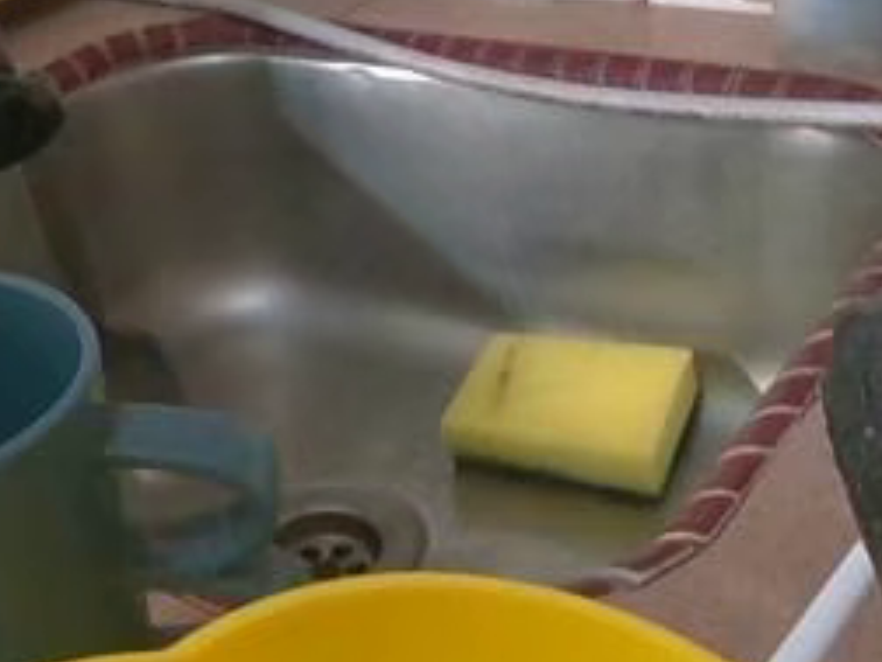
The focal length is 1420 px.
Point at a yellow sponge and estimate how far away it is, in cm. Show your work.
Pixel: (565, 408)
Edge pixels: (464, 382), (684, 426)
Apparent size = sqrt((684 - 464)^2 + (426 - 382)^2) = 224 px
Real size: about 9.4 cm
Distance from the camera = focal length * real size / apparent size = 1420 * 9.4 / 224 = 59.6 cm
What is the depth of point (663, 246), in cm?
59.4
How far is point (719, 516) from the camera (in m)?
0.324
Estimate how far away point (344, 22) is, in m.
0.675
